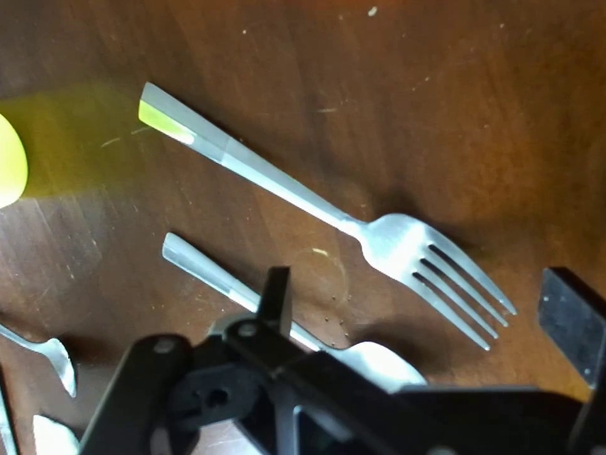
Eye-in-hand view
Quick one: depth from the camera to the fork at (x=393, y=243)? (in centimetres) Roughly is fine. Roughly 19 centimetres.
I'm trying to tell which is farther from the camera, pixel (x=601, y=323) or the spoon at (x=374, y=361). I think the spoon at (x=374, y=361).
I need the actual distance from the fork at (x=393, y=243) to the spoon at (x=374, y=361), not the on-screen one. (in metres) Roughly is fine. About 0.06 metres.
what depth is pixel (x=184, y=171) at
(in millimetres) It's about 226 millimetres away.
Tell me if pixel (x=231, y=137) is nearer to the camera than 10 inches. yes
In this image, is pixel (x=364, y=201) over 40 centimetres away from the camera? no
